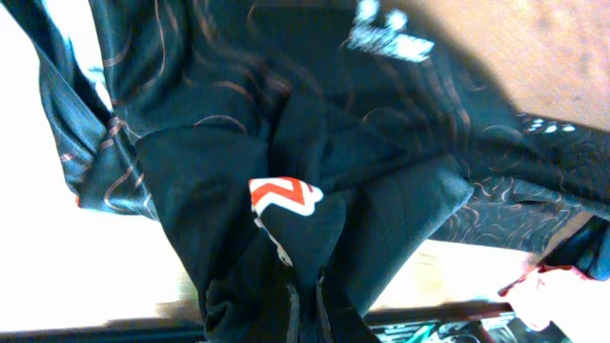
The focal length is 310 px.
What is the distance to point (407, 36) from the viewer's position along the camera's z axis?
0.202 meters

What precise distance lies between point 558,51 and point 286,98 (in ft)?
0.796

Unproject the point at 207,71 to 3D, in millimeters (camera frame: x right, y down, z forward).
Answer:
(-55, -56, 171)

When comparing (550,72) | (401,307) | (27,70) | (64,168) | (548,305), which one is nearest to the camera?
(27,70)

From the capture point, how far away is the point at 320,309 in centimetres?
6.6

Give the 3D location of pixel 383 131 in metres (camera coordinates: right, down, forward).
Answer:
(0.059, -0.032, 0.236)

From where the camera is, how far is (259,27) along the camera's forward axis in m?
0.168

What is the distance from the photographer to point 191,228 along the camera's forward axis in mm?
172

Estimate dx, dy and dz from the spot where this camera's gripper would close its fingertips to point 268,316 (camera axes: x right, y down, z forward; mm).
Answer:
(-7, -4, -33)

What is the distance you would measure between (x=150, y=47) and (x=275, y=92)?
0.073m

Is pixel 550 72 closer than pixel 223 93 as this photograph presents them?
No

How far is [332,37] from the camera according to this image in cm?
18.5

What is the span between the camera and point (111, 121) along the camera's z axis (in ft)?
0.538

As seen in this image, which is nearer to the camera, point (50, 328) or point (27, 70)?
point (27, 70)

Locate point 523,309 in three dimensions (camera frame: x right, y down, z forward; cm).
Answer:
(44.2, 27.9, 62.3)

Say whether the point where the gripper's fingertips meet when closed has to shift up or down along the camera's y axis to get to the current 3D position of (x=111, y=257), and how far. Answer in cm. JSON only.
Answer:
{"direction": "down", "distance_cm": 3.1}

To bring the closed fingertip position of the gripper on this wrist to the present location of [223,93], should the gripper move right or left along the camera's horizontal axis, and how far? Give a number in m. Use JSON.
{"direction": "left", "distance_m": 0.047}

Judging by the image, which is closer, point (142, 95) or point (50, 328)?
point (142, 95)

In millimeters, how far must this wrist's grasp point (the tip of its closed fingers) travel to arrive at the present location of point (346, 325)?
38

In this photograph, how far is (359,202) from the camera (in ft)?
0.770

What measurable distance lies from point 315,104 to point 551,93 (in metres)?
0.248

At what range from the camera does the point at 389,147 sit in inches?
9.59

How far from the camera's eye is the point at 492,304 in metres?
0.643

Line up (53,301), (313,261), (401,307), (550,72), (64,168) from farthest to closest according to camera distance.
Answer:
(401,307) → (550,72) → (53,301) → (64,168) → (313,261)

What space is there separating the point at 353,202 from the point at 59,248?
20.9 cm

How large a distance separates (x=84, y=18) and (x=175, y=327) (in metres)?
0.288

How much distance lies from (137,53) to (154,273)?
0.606 ft
